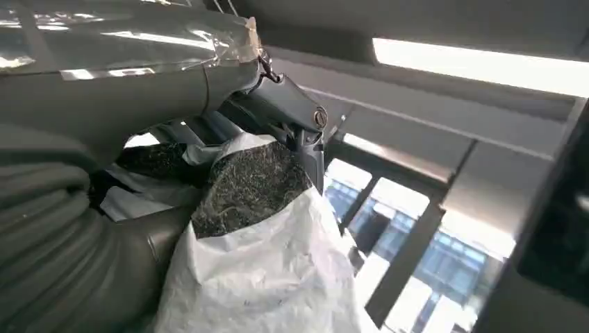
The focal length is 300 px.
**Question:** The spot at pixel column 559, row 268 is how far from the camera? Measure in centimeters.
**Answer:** 16.0 centimeters.

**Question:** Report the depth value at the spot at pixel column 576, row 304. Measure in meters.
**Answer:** The depth is 0.147 meters.

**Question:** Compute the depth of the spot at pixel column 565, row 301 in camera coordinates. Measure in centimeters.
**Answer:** Its depth is about 14.9 centimeters.

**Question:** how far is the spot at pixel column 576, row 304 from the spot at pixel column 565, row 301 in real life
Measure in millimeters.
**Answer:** I get 4 millimeters.

